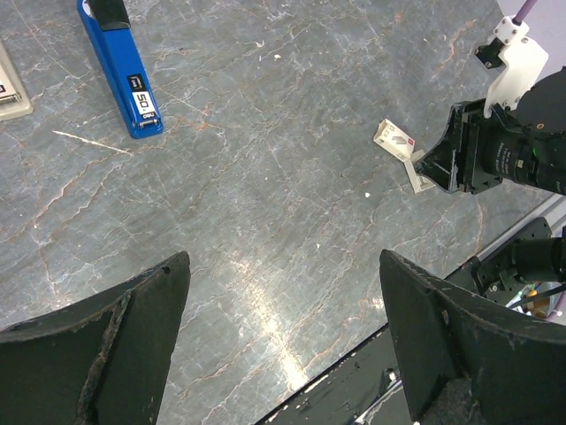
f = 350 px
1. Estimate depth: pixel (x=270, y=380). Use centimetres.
35.4 centimetres.
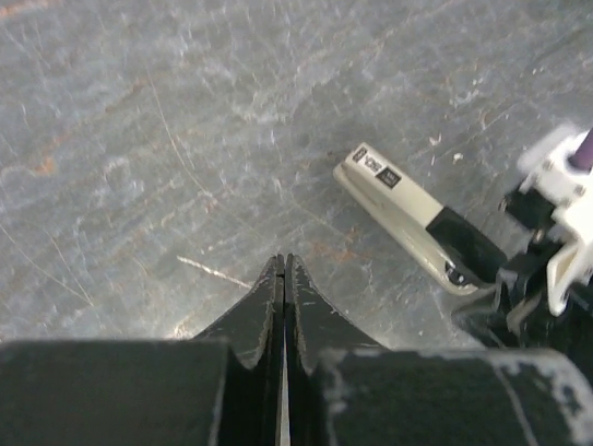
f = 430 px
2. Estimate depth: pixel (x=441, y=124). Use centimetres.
38.2 centimetres.
